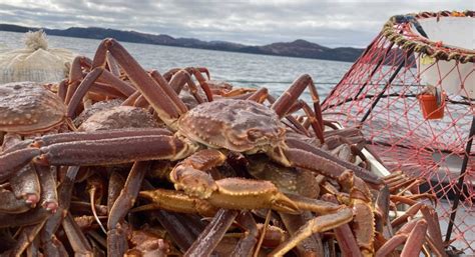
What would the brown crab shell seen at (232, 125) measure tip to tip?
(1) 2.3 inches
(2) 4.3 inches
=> (2)
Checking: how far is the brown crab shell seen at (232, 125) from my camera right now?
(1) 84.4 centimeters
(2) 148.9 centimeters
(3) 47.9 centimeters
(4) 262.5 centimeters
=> (1)
